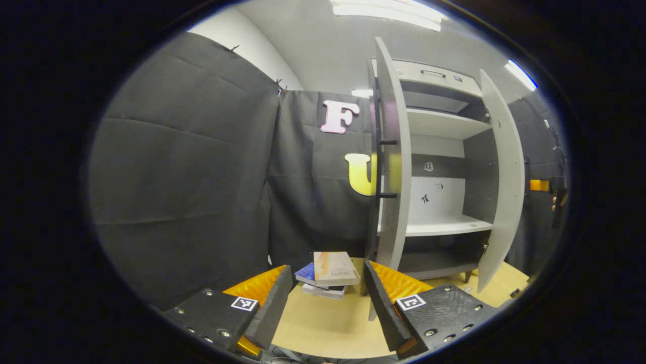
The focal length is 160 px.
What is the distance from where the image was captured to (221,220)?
0.63 metres

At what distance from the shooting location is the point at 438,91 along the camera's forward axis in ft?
1.43

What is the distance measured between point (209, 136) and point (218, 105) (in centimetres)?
20.6

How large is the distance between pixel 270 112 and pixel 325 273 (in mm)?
1175

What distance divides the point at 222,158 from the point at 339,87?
2764mm

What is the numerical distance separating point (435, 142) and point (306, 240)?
1.02 metres

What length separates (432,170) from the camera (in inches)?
25.92

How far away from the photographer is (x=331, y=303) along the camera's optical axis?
0.44 m

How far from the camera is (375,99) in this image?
0.46 metres

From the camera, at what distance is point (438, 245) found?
2.006 feet

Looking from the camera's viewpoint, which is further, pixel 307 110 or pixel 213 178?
pixel 307 110

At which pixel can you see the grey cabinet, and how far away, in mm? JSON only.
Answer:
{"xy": [439, 126], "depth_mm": 515}

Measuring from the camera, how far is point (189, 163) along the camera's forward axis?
0.48m

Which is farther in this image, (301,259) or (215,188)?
(301,259)

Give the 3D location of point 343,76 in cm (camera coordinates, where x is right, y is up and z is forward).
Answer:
(32.9, 205.0, 210.9)

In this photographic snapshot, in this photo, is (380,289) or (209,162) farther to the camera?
(209,162)

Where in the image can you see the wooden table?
[323, 328]

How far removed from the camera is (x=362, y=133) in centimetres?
110.1

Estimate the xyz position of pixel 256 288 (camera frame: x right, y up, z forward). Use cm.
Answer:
(-5.2, -9.1, 9.1)
